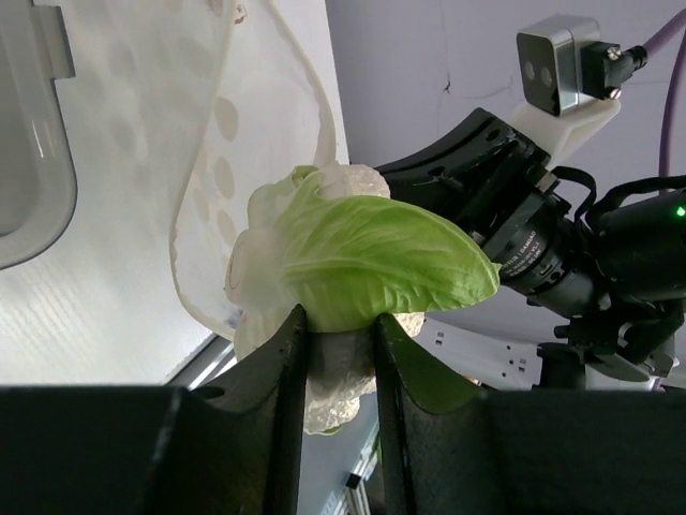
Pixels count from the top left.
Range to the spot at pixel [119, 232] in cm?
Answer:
35.7
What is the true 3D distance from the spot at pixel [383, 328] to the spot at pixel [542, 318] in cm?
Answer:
75.1
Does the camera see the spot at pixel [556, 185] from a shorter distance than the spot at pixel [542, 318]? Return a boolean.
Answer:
True
